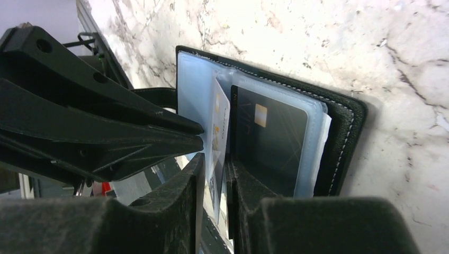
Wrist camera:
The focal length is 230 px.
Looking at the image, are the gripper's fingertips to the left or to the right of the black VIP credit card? left
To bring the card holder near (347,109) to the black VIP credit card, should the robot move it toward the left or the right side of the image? left
